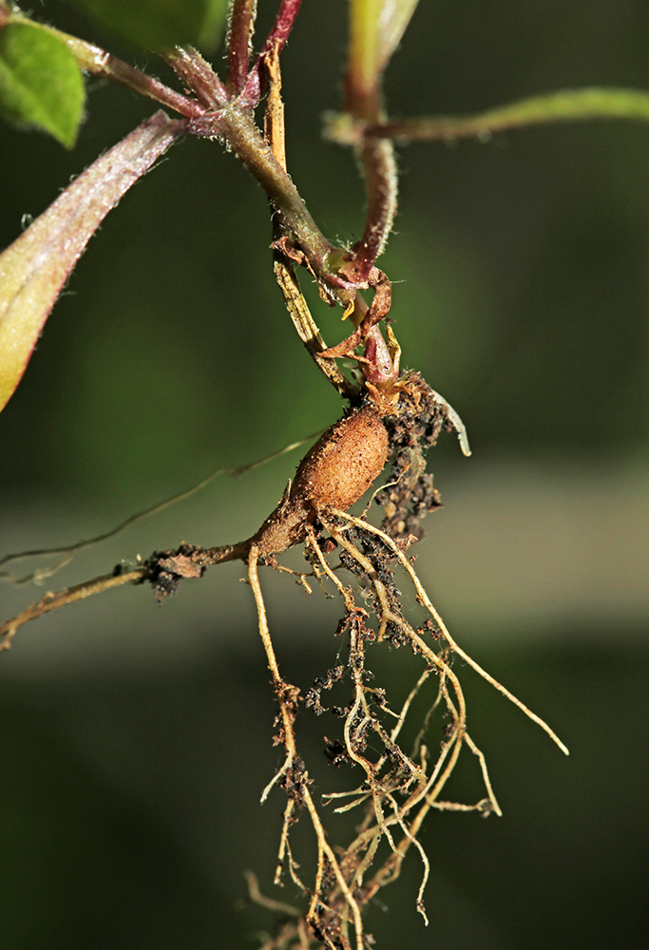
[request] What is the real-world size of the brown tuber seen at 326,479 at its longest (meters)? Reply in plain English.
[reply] I'd put the brown tuber seen at 326,479 at 0.014 m.
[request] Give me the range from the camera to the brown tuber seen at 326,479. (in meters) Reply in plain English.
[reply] Maybe 0.085 m.
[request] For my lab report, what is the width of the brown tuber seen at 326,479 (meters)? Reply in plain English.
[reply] 0.005 m
